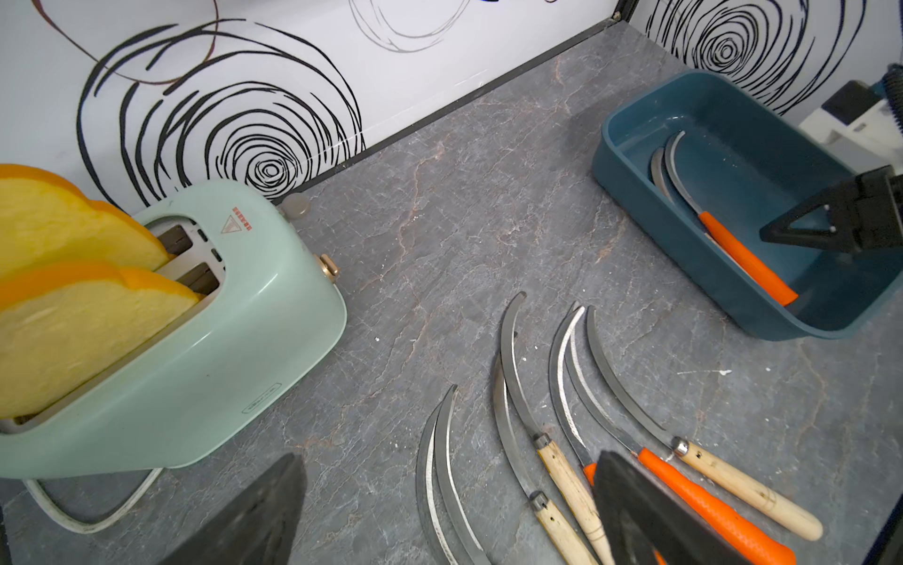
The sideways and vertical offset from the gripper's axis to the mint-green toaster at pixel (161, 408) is 201 millimetres to the left and 84 millimetres down.
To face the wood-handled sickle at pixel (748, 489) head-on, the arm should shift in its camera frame down.
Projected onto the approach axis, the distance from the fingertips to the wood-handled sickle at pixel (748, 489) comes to 131 millimetres.
